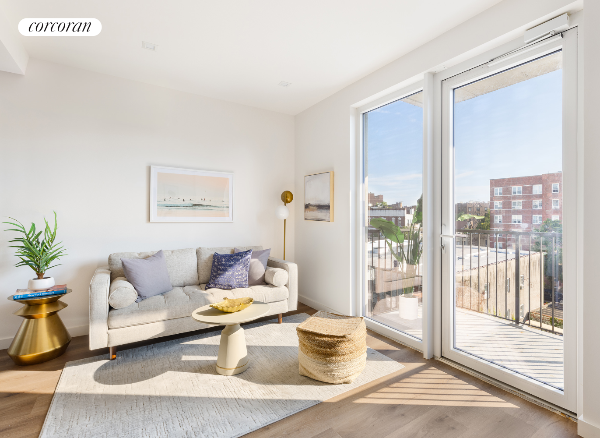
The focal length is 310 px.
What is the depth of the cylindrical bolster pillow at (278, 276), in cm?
348.2
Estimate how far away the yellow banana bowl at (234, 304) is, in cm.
252.1
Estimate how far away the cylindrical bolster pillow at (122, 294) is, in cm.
262.3
